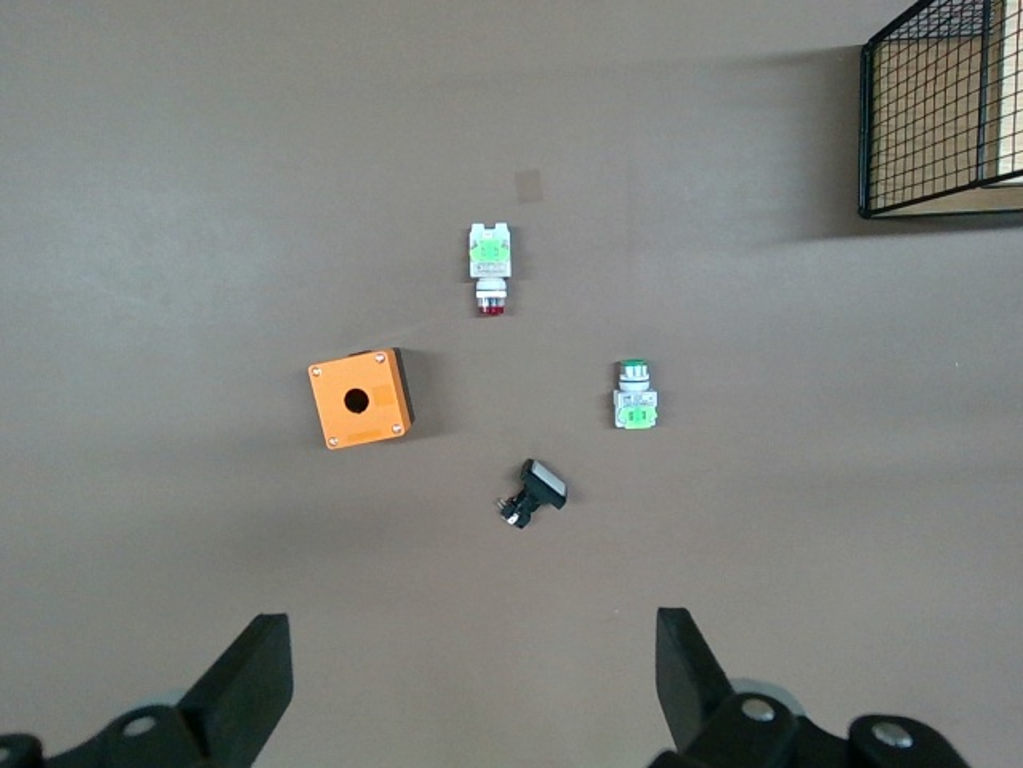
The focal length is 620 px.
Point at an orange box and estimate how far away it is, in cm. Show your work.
Pixel: (360, 391)
Edges: (317, 408), (407, 389)
Span in pixels = sqrt((407 - 317)^2 + (408 - 389)^2) = 92 px
Real span: about 8.0 cm
Distance from the camera = focal length * real span / span in pixels = 620 * 8.0 / 92 = 53.9 cm
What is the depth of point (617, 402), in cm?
58.7
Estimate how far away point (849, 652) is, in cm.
64.7
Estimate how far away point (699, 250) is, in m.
0.591
